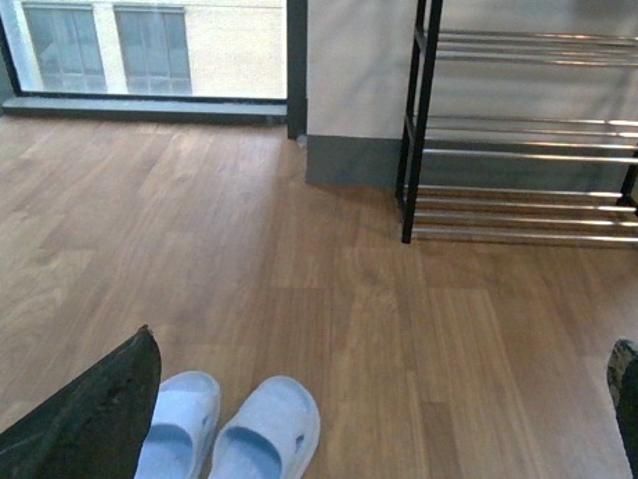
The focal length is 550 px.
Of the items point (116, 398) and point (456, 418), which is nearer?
point (116, 398)

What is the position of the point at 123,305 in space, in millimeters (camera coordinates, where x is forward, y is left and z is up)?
(859, 302, -102)

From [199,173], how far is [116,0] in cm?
68.3

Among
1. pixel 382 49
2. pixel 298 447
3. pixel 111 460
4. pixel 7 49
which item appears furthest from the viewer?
pixel 7 49

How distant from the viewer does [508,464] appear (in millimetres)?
637

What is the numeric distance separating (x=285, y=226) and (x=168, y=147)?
19.06 inches

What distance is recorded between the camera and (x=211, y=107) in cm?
160.4

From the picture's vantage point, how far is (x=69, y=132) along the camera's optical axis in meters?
1.449

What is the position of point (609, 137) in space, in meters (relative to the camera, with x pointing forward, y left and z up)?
(1.156, -0.620, 0.217)

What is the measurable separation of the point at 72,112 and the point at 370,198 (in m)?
0.918

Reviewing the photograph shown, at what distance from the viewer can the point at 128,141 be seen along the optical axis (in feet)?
4.581

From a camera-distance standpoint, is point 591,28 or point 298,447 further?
point 591,28

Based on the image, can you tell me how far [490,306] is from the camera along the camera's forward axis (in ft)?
2.860

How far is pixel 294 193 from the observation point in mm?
1183

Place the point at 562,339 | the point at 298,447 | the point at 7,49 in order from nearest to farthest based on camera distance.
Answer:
the point at 298,447, the point at 562,339, the point at 7,49

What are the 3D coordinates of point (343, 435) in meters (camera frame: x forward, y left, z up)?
(0.670, -0.030, -0.237)

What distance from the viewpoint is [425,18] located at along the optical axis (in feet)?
3.368

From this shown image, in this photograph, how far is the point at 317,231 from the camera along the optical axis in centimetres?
105.3

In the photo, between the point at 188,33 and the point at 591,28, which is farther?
the point at 188,33

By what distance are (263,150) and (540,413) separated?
90.8 cm

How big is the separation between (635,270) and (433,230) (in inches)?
14.18

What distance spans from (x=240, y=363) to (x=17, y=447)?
709mm

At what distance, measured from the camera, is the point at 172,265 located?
3.124 feet
